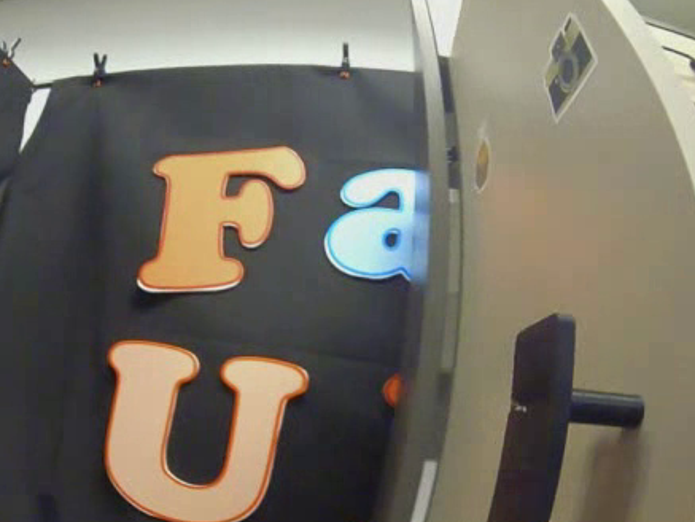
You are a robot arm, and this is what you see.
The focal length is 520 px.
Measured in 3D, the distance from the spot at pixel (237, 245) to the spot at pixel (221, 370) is 23 centimetres.
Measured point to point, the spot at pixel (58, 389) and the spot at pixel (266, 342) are 38 centimetres apart.
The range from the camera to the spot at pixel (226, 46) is 114 centimetres.
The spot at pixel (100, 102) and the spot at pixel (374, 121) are 59 centimetres apart.
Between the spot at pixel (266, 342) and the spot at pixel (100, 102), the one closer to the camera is the spot at pixel (266, 342).
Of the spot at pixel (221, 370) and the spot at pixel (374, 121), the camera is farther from the spot at pixel (374, 121).
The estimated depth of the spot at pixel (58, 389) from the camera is 74 centimetres.
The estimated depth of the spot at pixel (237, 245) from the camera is 83 centimetres.
